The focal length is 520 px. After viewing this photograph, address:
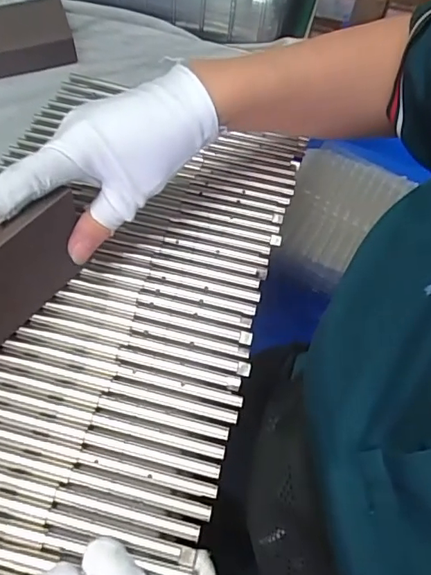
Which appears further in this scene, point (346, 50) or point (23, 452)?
point (346, 50)

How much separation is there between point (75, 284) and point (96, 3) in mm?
311

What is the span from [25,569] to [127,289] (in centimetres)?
15.7

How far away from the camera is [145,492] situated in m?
0.268

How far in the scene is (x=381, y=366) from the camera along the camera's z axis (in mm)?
244

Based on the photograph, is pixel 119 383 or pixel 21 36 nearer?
pixel 119 383

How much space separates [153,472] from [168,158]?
16.9 cm

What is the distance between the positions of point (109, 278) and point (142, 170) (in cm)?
8.0

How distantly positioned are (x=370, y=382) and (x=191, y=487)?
104 mm

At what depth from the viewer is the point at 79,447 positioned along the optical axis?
0.276m

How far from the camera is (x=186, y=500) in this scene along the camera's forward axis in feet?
0.878

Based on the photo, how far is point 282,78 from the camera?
12.48 inches

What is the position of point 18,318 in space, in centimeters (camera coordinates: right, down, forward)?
(-11.6, 1.8, 30.5)

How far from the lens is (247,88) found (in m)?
0.307

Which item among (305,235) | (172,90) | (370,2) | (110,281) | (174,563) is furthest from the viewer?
(370,2)

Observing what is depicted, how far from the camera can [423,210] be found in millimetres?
265

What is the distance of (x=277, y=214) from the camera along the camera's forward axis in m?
0.374

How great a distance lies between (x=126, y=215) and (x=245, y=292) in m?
0.092

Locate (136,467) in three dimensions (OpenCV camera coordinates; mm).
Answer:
(-41, 92, 274)

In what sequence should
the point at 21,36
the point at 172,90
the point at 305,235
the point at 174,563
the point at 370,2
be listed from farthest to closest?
the point at 370,2 > the point at 305,235 > the point at 21,36 > the point at 172,90 > the point at 174,563

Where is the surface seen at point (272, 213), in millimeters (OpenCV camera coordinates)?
(41, -54, 375)

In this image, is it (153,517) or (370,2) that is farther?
(370,2)

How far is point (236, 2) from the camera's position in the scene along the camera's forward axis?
456mm
